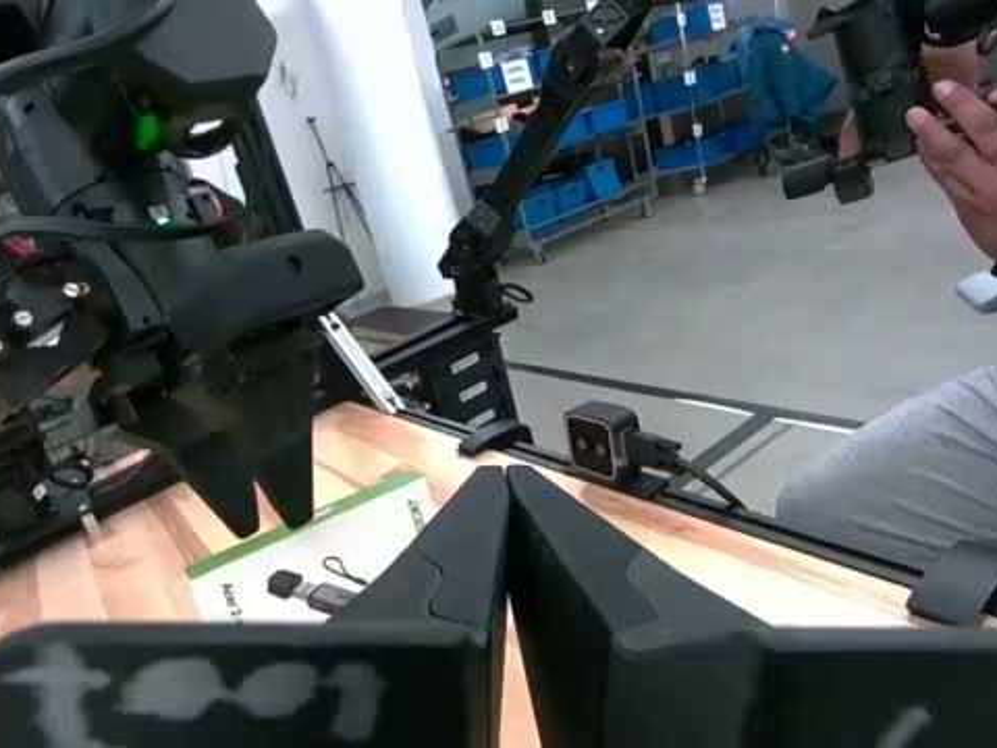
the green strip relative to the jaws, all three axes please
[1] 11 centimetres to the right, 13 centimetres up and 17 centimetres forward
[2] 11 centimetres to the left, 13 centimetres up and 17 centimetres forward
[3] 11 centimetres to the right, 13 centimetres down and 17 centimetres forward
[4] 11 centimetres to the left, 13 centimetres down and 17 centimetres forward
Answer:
4
